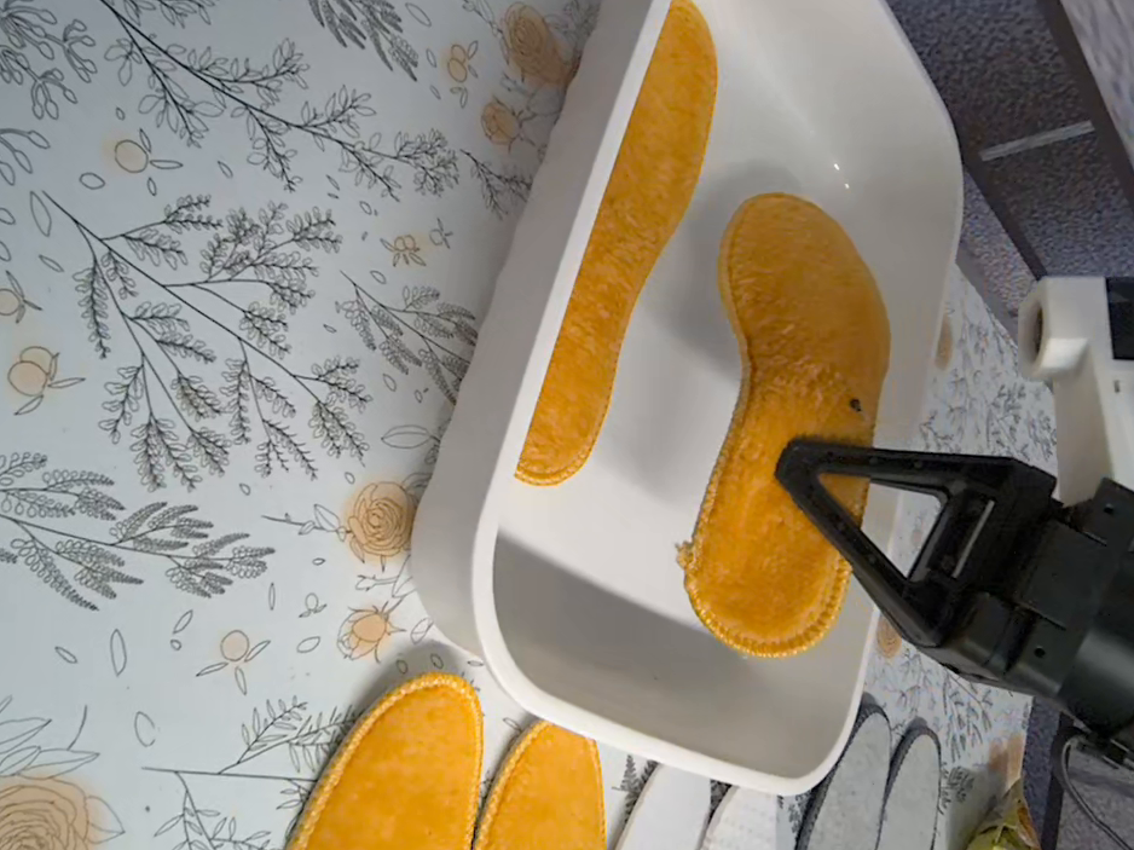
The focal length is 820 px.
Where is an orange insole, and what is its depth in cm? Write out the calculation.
Pixel: (767, 573)
Endpoints: (759, 654), (817, 208)
Size in the image = √((817 - 759)² + (654 - 208)²) = 450 px
True size ≈ 18.8 cm
Distance from the camera = focal length · true size / size in the image = 820 · 18.8 / 450 = 34.3 cm
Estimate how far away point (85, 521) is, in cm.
24.1
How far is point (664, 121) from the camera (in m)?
0.388
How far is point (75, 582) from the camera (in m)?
0.240
